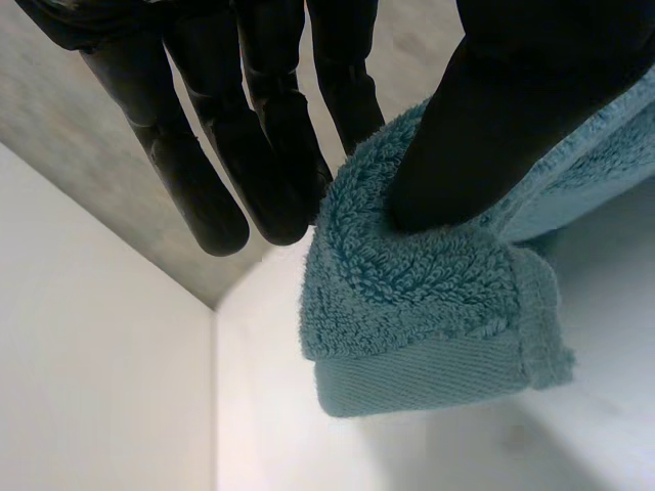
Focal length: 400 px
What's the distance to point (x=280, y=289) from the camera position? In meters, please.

around 0.626 m

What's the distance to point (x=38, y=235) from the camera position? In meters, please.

around 0.518 m

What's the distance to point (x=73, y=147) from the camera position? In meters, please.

around 0.632 m

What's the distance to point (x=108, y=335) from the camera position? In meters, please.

around 0.481 m

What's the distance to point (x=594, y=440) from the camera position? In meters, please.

around 0.212 m

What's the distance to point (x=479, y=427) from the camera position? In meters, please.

around 0.261 m

